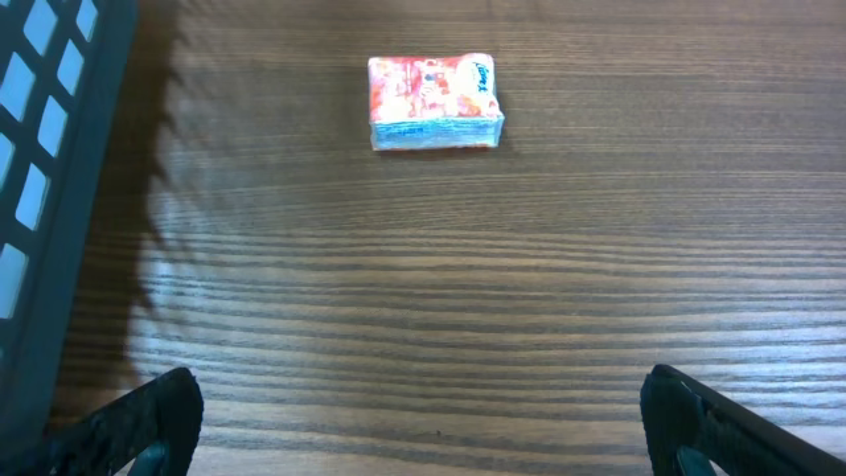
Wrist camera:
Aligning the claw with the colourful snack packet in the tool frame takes 0.3 inches right and 1.2 inches up.
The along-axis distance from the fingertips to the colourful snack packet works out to 6.7 inches.
